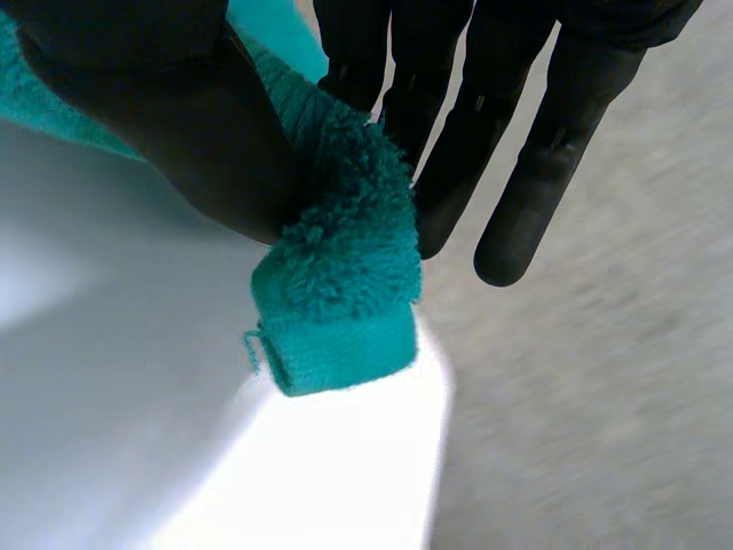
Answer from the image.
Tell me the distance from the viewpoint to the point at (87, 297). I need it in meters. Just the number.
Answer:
0.236
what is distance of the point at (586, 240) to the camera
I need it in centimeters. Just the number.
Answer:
54.8
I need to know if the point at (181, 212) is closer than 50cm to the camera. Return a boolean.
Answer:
True
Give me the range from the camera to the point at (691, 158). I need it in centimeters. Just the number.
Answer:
49.3
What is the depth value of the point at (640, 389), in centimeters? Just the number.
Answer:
58.2
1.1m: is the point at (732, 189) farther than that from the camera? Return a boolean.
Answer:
False
